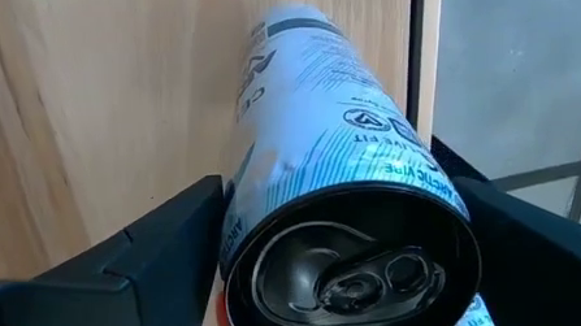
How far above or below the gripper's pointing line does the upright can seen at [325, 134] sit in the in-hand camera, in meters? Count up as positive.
0.021
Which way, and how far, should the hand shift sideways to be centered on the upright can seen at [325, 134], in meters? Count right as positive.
-0.006
